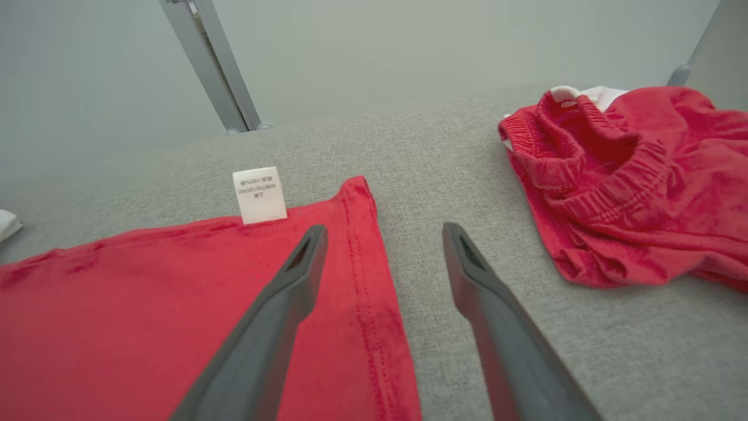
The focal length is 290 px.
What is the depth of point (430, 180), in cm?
20.5
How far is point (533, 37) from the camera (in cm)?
54.2
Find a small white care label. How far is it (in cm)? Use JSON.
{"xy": [259, 195], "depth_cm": 17.4}
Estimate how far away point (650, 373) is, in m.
0.112
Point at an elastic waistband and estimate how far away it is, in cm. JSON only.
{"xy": [614, 175], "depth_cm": 13.3}
